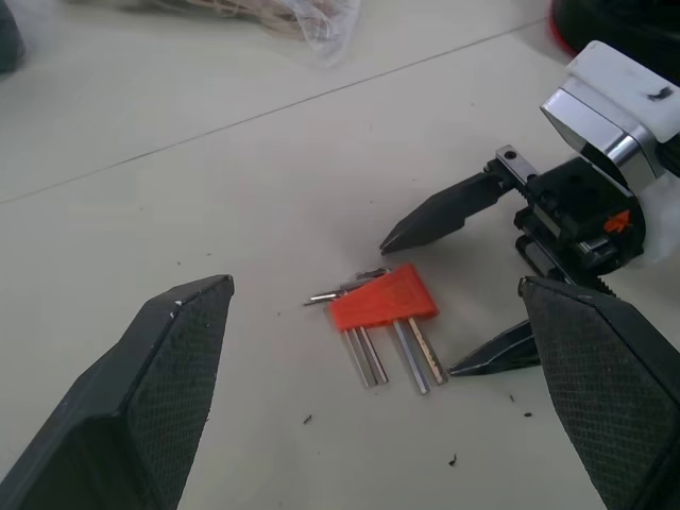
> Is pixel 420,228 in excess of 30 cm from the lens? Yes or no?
No
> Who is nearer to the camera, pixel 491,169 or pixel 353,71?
Pixel 491,169
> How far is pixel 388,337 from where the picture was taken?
19.7 cm
